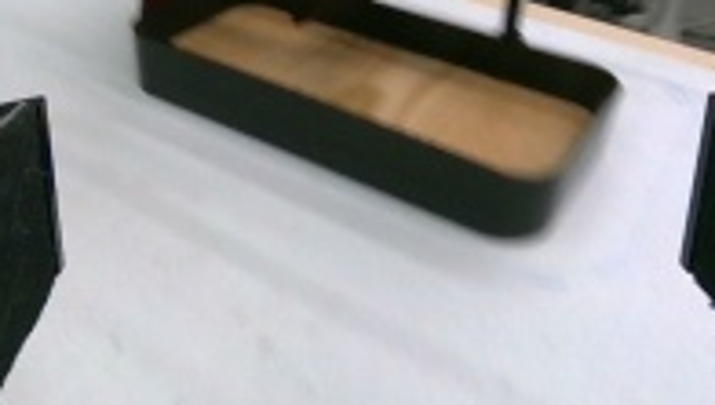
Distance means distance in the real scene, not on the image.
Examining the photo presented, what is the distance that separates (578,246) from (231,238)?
122 millimetres

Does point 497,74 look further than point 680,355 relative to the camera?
Yes

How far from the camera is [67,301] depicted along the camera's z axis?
0.817ft

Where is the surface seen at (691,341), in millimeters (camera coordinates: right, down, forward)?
(102, 42, 260)

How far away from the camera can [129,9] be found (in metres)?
0.422

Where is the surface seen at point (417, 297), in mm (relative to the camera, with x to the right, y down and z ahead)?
(19, 30, 264)

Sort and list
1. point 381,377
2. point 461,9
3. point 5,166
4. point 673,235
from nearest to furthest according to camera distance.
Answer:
point 5,166 < point 381,377 < point 673,235 < point 461,9

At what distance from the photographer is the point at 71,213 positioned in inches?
11.13

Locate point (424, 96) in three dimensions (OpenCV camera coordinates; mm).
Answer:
(29, -47, 350)

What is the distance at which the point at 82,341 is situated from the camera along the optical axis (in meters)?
0.237

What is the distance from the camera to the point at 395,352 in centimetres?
24.5

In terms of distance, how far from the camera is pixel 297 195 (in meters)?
0.301

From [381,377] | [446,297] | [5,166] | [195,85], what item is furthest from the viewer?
[195,85]

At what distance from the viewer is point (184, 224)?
0.929 ft

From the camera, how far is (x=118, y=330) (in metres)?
0.241

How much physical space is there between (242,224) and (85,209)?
58 millimetres

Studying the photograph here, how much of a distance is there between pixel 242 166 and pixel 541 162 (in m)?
0.117

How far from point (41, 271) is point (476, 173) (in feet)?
0.653

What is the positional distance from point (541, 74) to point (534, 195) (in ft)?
0.318

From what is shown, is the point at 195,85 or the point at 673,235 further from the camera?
the point at 195,85

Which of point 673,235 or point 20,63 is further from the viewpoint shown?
point 20,63

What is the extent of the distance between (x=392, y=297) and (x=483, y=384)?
0.041 metres

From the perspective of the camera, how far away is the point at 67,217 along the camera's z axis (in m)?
0.280
